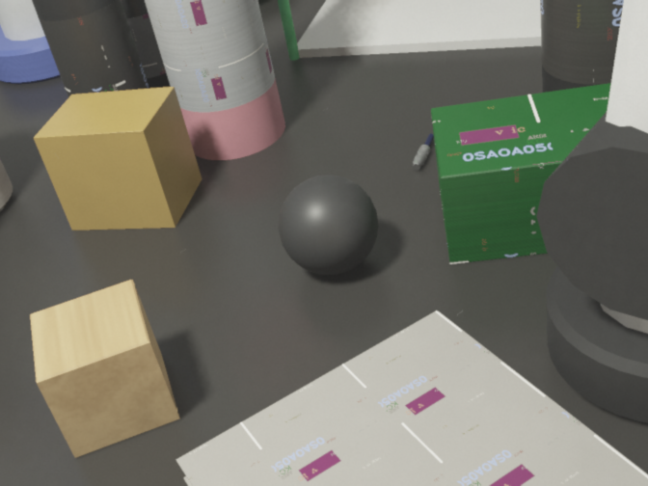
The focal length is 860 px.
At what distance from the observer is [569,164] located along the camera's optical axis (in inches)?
12.97

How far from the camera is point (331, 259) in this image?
0.468 metres

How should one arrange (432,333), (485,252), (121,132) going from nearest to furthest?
(432,333), (485,252), (121,132)

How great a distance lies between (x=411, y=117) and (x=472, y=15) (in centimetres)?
16.3

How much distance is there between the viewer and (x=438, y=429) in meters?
0.375

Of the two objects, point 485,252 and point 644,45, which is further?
point 485,252

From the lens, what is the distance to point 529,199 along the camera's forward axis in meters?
0.459

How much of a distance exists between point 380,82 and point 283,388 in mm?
333

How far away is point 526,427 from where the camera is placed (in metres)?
0.368

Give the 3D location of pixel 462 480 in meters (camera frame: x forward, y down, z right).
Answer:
(0.351, 0.097, 0.056)

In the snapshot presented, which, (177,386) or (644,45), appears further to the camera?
(177,386)

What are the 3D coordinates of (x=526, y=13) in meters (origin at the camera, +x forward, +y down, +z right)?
(0.726, -0.192, 0.170)

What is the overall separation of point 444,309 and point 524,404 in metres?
0.090

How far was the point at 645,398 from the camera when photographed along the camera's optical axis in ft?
1.193

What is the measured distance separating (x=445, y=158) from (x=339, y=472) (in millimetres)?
185

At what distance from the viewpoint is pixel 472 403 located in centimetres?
38.4

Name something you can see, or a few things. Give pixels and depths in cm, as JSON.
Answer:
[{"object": "plug", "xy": [422, 153], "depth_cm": 57.5}, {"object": "block", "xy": [101, 368], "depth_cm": 39.3}]

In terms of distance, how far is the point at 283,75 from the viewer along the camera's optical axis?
0.731m
